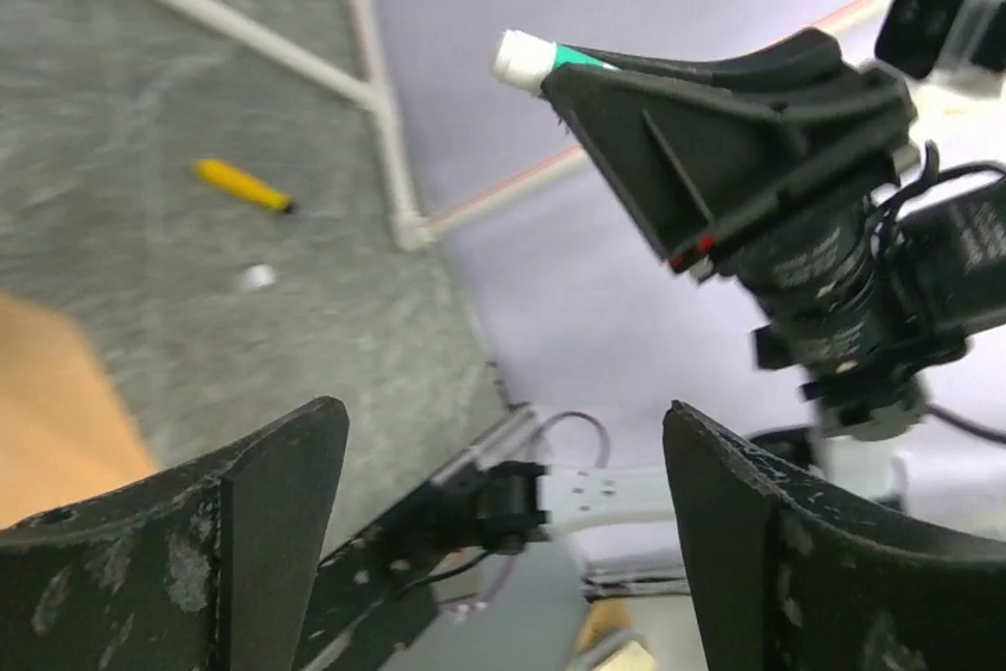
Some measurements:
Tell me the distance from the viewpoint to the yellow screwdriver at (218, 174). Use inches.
21.5 in
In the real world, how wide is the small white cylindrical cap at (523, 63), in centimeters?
1.9 cm
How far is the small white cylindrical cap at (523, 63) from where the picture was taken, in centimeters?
20.3 cm
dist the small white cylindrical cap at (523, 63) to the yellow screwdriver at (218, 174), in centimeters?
44.7 cm
